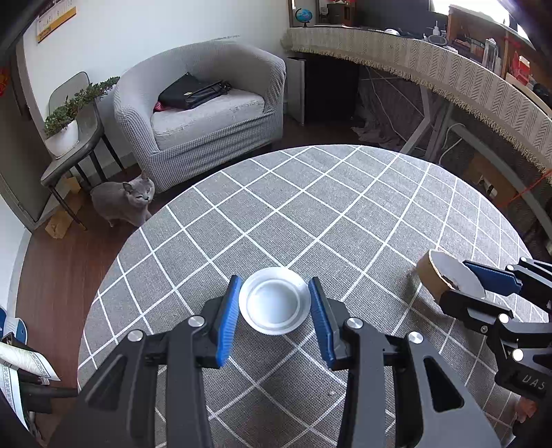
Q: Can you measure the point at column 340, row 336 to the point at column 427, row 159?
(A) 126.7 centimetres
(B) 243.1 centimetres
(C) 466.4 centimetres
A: A
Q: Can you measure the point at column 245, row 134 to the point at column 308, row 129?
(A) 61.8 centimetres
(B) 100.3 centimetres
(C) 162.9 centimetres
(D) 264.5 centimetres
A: A
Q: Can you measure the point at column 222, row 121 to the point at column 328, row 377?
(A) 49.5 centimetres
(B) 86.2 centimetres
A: B
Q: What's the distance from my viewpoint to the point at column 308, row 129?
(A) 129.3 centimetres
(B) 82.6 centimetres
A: A
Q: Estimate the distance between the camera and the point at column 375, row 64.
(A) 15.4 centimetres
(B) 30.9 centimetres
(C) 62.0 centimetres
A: C
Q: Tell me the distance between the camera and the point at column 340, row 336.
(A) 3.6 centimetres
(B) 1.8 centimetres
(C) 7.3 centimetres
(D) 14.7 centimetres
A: C
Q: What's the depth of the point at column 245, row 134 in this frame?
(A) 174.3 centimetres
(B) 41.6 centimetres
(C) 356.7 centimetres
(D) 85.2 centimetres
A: D
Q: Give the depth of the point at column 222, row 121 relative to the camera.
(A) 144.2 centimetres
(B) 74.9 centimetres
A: B
